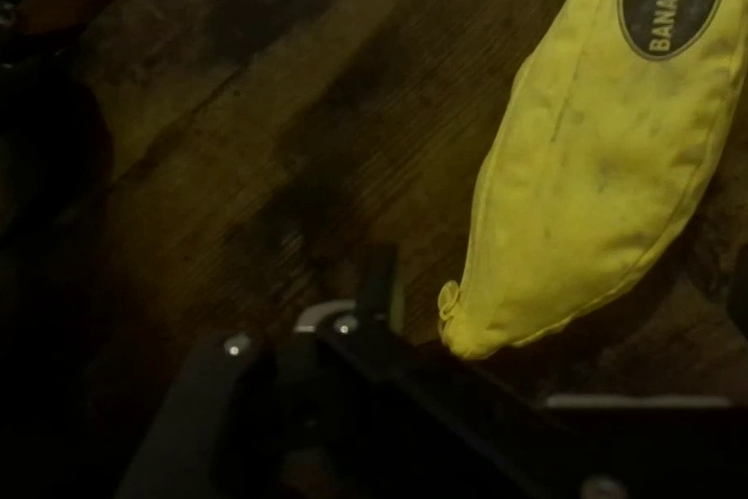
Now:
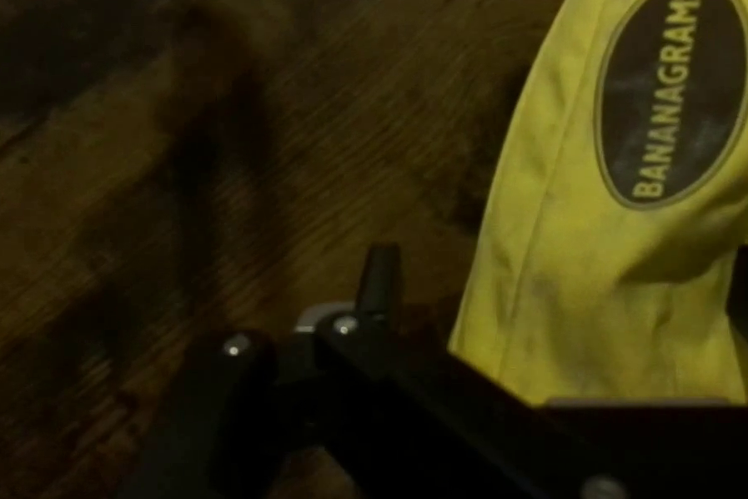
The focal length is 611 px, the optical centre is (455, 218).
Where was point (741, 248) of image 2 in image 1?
moved
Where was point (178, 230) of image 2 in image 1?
[346, 136]
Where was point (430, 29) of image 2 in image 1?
out of view
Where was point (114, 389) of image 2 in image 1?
[306, 256]
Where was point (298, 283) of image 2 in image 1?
[432, 168]
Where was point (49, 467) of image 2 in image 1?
[263, 318]
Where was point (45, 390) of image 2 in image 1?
[258, 261]
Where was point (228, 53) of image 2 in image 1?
[375, 4]
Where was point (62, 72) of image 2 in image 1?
[260, 27]
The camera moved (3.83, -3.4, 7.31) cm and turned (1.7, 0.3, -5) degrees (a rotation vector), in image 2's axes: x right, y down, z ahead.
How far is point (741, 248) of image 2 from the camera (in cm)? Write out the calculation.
Match in image 1: it moved, so can't triangulate
Depth ≈ 15.6 cm
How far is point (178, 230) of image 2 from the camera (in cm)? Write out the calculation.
Match in image 1: (346, 136)
Lens distortion: small
Corrected for the turn = (346, 136) rotated by (-1.7, -0.3, 5) degrees = (350, 145)
Disparity in x = 350 − 178 = 172 px
Pixels from centre = 350 − 455 = -105 px
Depth = (focal length × move right − pixels from centre × move ahead) / disparity = (611 × 3.83 − (-105) × 7.31) / 172 = (2340.13 − (-767.55)) / 172 = 3107.68 / 172 = 18.1 cm
